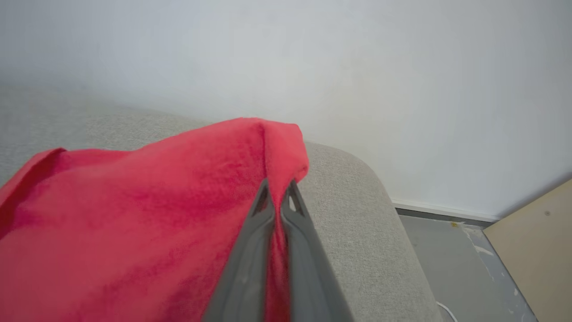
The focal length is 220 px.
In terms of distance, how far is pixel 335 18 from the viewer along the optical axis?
0.328 meters

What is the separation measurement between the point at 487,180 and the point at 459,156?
148mm

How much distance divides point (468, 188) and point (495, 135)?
0.591ft

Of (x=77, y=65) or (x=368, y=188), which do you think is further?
(x=77, y=65)

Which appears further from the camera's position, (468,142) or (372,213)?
(468,142)

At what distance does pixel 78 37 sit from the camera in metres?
0.337

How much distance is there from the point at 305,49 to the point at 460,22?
0.243m

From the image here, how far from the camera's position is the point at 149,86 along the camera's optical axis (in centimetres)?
39.8

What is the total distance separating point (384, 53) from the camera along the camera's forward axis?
1.186 feet

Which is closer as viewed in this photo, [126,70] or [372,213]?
[372,213]

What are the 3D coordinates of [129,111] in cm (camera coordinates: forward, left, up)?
(26.5, 19.5, 8.1)

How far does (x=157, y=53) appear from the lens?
1.179ft

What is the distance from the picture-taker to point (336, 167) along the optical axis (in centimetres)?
30.8

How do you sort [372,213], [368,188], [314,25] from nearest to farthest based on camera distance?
[372,213]
[368,188]
[314,25]

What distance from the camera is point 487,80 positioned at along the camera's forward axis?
38.8 cm

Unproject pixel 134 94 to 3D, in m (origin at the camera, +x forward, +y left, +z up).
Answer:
(0.407, 0.291, 0.158)

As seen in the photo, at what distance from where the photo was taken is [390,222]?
0.866 ft

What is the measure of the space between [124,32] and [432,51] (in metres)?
0.504

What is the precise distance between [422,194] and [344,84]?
0.409m

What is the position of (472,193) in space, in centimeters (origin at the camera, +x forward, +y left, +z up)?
(61.0, -52.2, -4.7)

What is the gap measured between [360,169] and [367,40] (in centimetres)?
21.0

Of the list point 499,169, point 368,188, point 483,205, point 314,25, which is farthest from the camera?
point 483,205

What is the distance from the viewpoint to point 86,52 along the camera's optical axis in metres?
0.354
